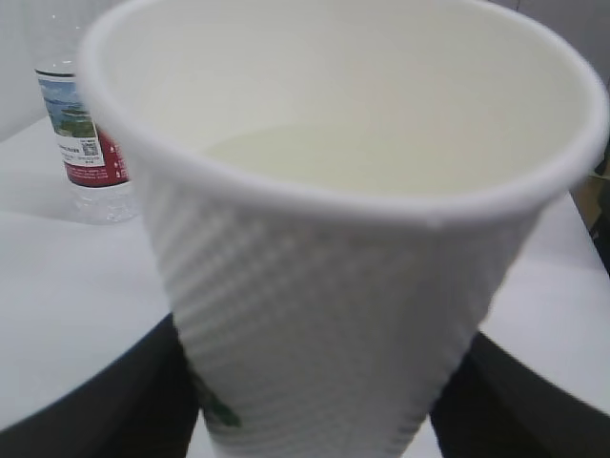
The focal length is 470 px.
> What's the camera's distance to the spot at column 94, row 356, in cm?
27.6 cm
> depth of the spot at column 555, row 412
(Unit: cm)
7.1 cm
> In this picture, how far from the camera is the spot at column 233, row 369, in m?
0.078 m
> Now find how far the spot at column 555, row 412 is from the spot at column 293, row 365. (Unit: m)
0.040 m
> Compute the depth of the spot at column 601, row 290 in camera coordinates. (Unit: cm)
33.1 cm
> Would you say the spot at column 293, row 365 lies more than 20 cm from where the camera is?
no
